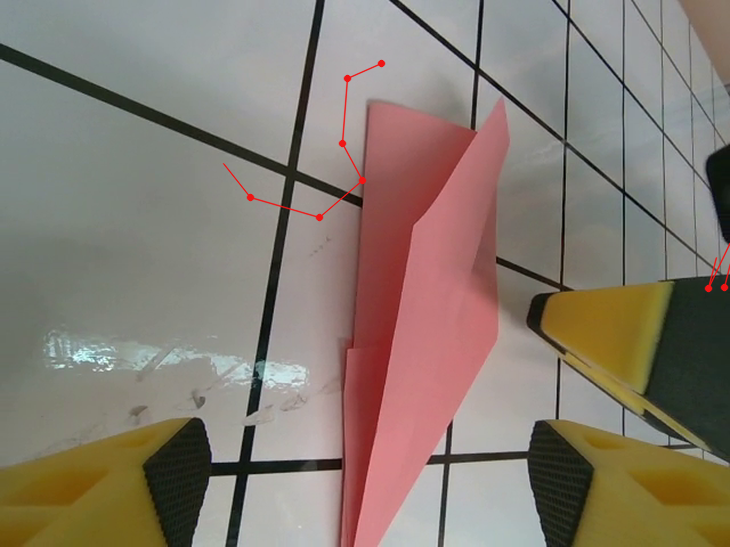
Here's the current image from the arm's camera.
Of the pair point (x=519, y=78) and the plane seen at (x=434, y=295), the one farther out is point (x=519, y=78).
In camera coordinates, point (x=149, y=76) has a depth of 5 inches.
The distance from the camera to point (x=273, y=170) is 6 inches.
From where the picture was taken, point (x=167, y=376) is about 5 inches away.
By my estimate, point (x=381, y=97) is 8 inches from the camera.
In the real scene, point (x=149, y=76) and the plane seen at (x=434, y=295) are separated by 5 inches, point to point.
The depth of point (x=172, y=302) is 5 inches.
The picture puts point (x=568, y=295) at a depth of 6 inches.
